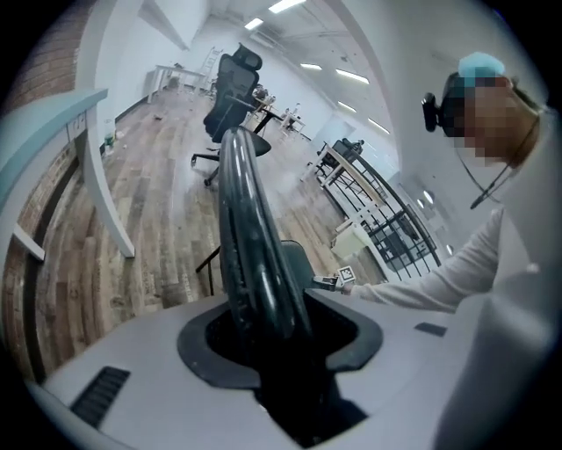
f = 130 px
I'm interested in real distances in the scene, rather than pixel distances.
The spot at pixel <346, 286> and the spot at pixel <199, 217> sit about 100.8 cm from each other.
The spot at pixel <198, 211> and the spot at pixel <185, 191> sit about 24.1 cm from each other.
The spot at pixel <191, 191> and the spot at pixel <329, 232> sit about 171.2 cm from each other.
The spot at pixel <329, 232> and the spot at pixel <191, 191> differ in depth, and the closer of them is the spot at pixel <191, 191>.
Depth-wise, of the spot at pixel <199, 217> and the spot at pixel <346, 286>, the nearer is the spot at pixel <346, 286>.
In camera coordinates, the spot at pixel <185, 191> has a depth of 94.2 cm.
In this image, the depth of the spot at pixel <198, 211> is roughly 91.2 cm.
